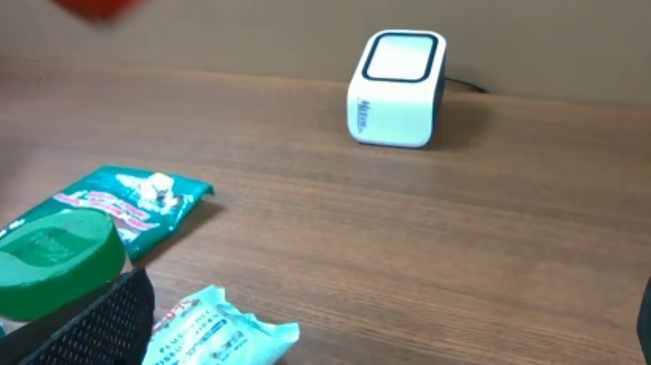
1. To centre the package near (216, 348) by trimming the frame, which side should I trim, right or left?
right
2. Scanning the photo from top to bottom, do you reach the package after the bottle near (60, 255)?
yes
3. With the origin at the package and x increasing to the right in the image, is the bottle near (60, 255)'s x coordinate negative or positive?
negative
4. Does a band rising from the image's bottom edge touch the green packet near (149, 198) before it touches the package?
no
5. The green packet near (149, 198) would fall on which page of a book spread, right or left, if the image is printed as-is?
left
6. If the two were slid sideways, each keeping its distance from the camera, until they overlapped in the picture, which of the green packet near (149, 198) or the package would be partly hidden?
the green packet
